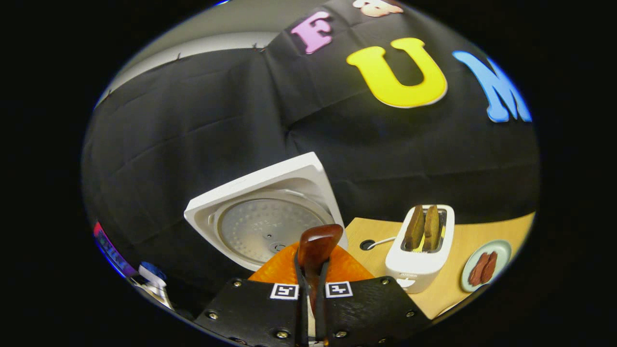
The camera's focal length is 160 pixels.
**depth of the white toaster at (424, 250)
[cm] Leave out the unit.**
18.7

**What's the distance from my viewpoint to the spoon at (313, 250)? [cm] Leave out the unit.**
8.7

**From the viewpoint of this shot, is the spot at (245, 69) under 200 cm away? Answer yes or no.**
yes

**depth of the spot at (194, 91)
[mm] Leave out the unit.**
522

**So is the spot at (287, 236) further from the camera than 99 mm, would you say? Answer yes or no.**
yes

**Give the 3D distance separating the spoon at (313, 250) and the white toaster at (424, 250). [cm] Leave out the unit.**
24.3

